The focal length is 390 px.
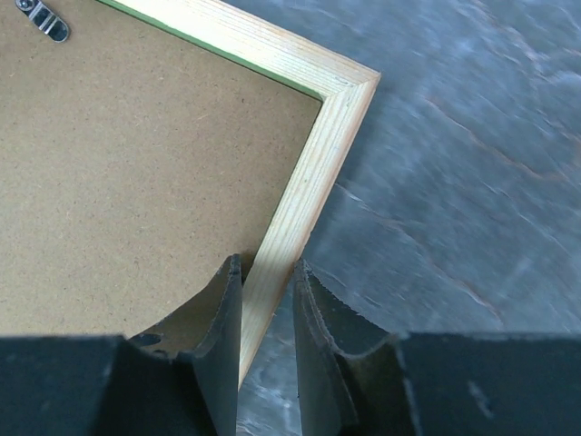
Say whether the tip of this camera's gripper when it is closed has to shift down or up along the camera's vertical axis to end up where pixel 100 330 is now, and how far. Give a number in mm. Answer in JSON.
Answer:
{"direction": "down", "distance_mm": 29}

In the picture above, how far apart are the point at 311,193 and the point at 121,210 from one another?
7.5cm

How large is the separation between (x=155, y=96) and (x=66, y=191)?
0.051 metres

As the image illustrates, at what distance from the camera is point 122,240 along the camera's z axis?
0.502 feet

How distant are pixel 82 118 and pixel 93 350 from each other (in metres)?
0.138

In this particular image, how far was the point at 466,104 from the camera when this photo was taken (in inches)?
6.26

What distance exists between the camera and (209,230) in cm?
15.5

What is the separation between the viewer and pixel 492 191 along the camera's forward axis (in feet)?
0.536

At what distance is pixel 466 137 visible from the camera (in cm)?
16.0

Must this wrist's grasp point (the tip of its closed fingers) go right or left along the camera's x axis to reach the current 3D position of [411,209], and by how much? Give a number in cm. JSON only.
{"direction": "right", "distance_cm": 5.8}

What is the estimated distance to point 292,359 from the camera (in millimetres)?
171

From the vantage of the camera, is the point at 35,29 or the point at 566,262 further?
the point at 566,262

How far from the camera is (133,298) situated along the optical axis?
157mm

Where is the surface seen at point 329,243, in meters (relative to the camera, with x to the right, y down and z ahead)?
(0.016, 0.011, 0.165)

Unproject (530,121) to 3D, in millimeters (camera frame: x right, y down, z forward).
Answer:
(96, -39, 160)

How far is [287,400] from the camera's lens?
173mm

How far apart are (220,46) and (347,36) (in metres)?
0.051

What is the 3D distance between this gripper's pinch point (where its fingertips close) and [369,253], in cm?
4.4

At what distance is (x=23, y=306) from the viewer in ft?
0.505

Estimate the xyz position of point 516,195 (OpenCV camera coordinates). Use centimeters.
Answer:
(9.2, -0.9, 16.4)

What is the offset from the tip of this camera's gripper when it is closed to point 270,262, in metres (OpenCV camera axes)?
(0.001, -0.001, 0.003)

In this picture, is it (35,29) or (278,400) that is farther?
(278,400)

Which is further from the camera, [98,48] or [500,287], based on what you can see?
[500,287]

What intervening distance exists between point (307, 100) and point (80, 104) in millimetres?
87

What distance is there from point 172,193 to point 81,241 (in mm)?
42
